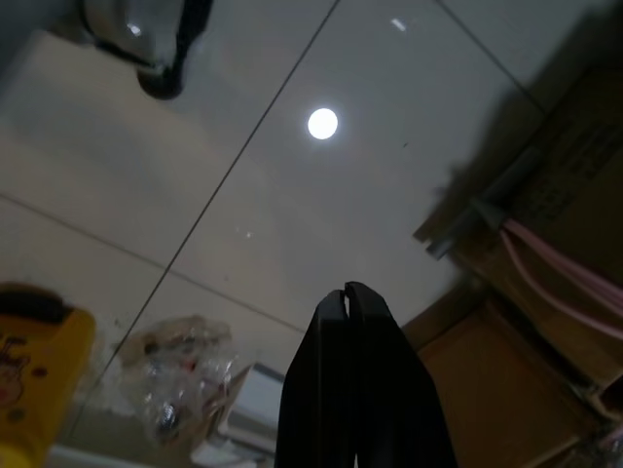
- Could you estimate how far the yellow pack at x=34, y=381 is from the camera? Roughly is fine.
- 56 cm
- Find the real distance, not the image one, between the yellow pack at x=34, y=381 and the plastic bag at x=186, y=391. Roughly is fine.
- 27 cm
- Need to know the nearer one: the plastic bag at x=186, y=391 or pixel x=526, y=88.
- Pixel x=526, y=88
